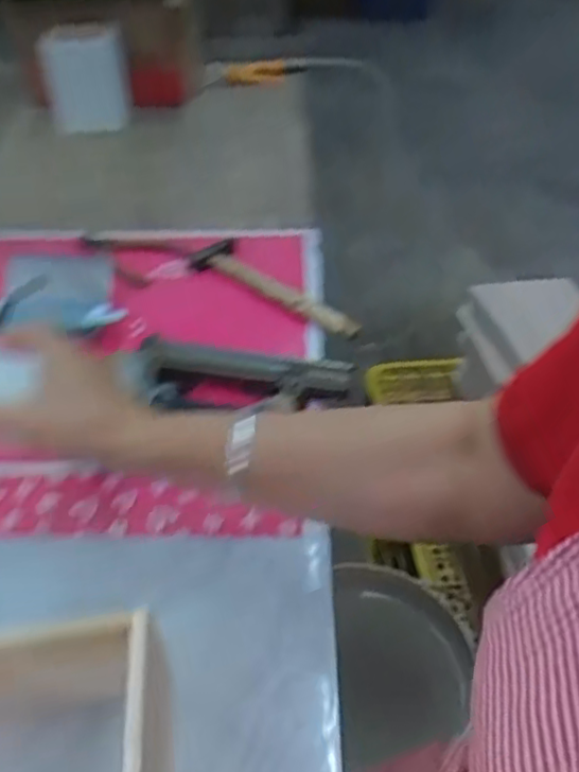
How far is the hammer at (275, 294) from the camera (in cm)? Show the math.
Edges: (196, 252), (360, 329)
Real size across the line of sight ≈ 20.9 cm
Apparent size = √((360 − 196)² + (329 − 252)²) = 181 px
Focal length ≈ 680 px
Distance = focal length × real size / apparent size = 680 × 20.9 / 181 = 78.5 cm
